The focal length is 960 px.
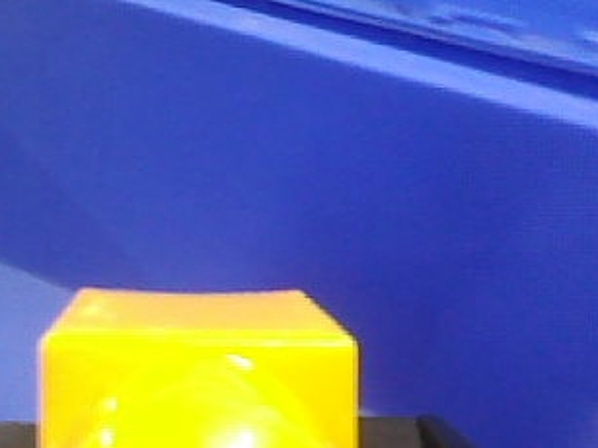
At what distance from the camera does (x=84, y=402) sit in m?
0.092

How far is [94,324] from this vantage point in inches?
3.89

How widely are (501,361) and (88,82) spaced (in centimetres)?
21.2

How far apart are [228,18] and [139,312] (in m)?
0.293

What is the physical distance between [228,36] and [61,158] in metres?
0.115

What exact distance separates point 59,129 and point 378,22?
15.2 cm

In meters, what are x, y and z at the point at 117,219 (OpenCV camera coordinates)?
(-0.086, -0.002, 0.451)

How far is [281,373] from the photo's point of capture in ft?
0.305

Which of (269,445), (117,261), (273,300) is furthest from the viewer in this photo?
(117,261)

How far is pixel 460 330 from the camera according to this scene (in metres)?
0.405

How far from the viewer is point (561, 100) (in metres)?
0.355

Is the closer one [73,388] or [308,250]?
[73,388]

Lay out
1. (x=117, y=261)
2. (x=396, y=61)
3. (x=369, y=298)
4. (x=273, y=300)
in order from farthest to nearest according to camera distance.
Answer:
(x=117, y=261), (x=369, y=298), (x=396, y=61), (x=273, y=300)

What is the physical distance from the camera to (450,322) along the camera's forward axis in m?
0.405

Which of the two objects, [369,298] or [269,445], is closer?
[269,445]

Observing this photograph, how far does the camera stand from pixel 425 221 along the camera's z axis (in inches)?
15.22

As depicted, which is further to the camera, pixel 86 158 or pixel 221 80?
pixel 86 158

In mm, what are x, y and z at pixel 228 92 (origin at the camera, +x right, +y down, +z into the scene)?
(-29, -54, 393)

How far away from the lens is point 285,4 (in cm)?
42.6

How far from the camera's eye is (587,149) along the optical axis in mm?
348

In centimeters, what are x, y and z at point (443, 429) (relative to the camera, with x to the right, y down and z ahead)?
(1.6, 2.4, 11.2)

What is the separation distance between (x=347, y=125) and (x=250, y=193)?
2.30 inches
